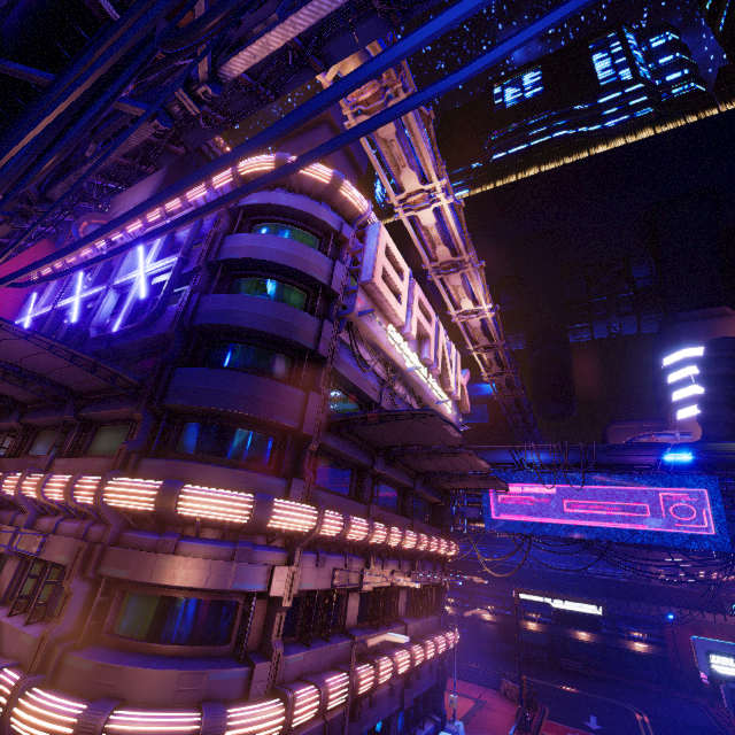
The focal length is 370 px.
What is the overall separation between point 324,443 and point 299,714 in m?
7.48

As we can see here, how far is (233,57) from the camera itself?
4.84 meters

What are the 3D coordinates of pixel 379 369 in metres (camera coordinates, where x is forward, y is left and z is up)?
(17.67, -0.58, -0.08)

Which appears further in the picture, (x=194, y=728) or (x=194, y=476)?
(x=194, y=476)

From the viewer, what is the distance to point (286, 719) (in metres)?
9.23

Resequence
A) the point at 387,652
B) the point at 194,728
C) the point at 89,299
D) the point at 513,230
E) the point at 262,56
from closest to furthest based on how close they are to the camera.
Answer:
the point at 262,56 → the point at 194,728 → the point at 387,652 → the point at 89,299 → the point at 513,230

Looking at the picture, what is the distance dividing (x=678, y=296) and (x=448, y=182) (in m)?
73.0

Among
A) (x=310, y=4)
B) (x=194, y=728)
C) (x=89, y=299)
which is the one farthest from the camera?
(x=89, y=299)

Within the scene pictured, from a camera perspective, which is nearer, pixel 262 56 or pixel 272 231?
pixel 262 56

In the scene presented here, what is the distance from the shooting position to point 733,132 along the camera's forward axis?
60969mm

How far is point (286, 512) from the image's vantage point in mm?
10469

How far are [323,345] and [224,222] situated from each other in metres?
7.03

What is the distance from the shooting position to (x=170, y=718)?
26.1 ft

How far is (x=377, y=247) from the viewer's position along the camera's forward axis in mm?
15570

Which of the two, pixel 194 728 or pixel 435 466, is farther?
pixel 435 466

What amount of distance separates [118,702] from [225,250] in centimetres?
1351

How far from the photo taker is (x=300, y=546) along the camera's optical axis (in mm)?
11203

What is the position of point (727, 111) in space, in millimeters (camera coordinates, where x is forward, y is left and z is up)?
(63062, -61782, 43848)

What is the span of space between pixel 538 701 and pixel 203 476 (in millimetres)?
32425

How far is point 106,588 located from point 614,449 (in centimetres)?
2583

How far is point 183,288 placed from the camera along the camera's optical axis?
1583cm

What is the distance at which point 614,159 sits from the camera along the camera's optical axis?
69.6 meters

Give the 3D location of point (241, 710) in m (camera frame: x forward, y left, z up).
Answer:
(8.69, 2.97, -8.10)
